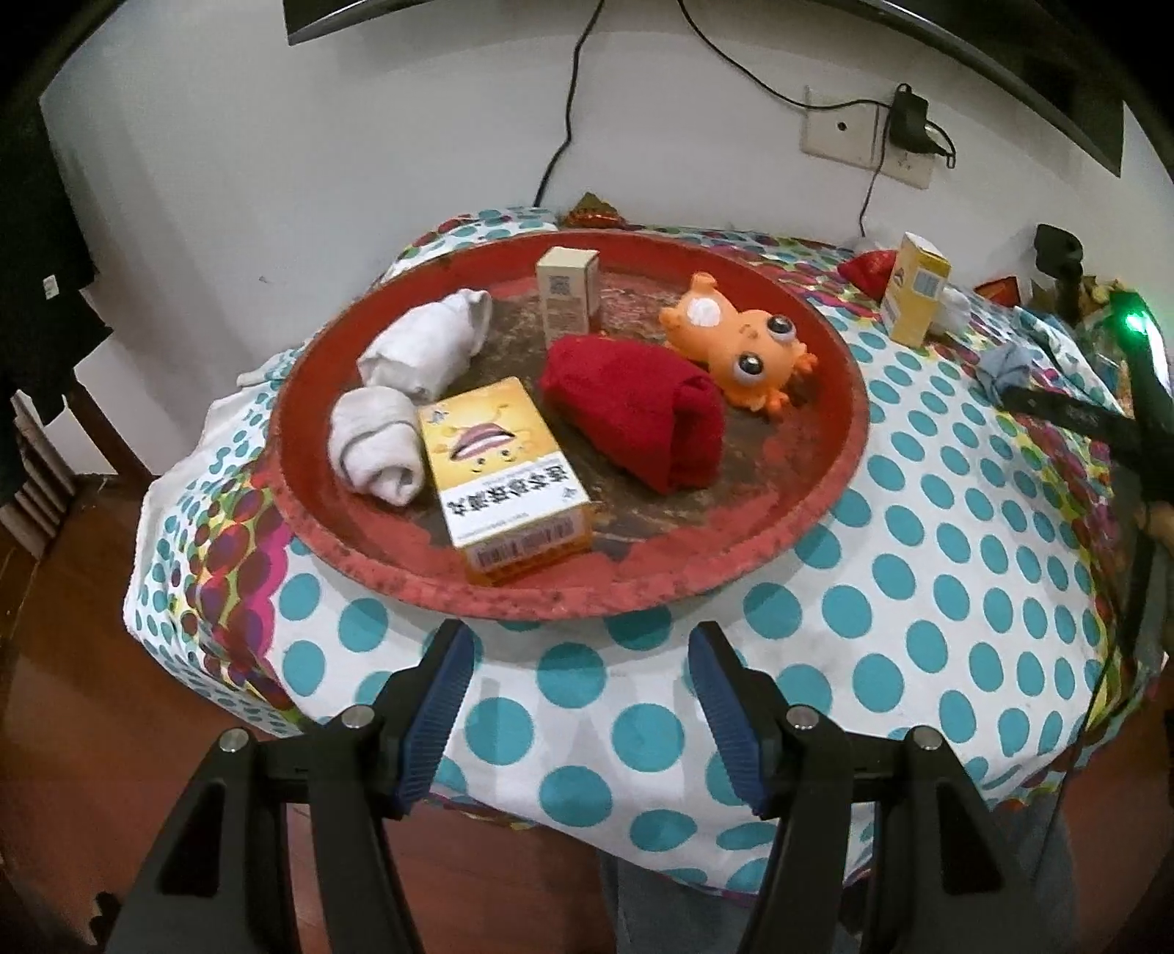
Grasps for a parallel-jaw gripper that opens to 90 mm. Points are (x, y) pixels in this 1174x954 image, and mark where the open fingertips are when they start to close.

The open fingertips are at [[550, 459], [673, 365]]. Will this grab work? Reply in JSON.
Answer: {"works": true}

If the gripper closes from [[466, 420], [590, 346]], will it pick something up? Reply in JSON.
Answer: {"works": false, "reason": "slips"}

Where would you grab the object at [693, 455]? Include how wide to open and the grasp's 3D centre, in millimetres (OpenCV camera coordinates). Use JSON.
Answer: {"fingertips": [[589, 482], [724, 401]], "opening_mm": 79, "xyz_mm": [35, -29, 184]}

